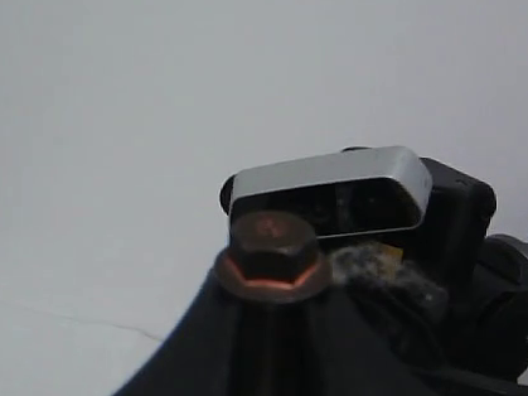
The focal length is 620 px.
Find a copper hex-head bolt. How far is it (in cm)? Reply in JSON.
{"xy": [272, 261], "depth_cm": 9.6}
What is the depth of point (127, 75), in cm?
60.5
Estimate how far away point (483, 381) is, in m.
0.199
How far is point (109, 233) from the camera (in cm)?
67.4
